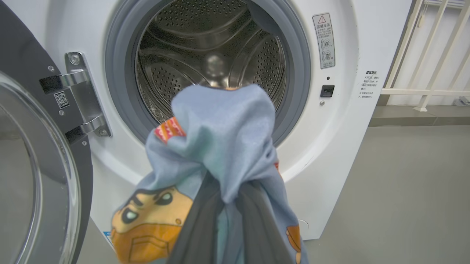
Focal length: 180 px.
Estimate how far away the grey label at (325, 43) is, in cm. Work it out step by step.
Physical size ≈ 8.1 cm
Endpoints: (320, 13), (329, 67)
Size in pixels = √((329 − 320)² + (67 − 13)²) = 55 px
Distance = focal length × physical size / size in pixels = 180 × 8.1 / 55 = 26.5 cm
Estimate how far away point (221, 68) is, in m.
0.576
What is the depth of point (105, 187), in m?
0.337
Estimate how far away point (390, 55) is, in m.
0.274
